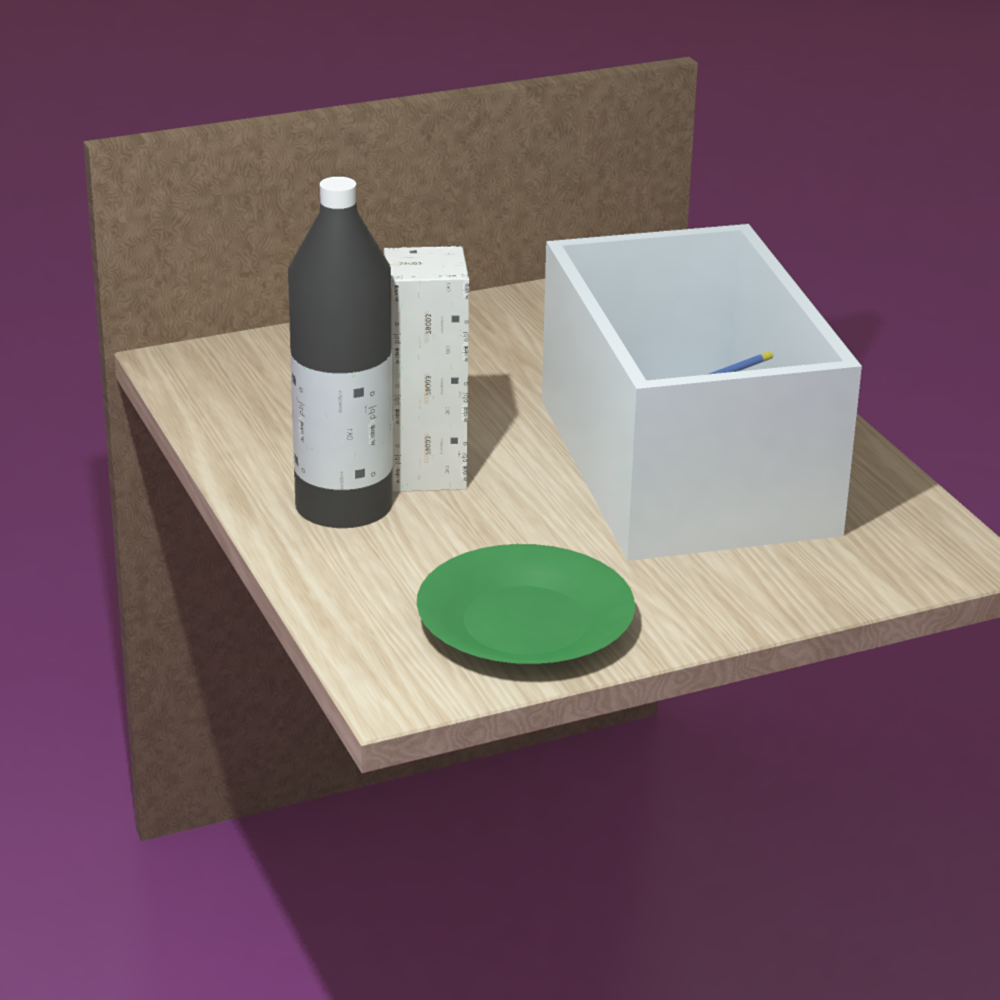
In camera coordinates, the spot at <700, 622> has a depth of 2.0 meters.
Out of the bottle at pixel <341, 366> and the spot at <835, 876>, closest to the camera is the bottle at pixel <341, 366>.
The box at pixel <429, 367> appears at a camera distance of 2.1 meters.
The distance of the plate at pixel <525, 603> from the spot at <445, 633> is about 0.1 meters.
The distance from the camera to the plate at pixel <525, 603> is 2.0 meters.
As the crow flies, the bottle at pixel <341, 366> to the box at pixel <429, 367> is 0.1 meters.
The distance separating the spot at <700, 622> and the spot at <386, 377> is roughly 0.3 meters.
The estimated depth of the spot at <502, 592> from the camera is 2.0 meters.
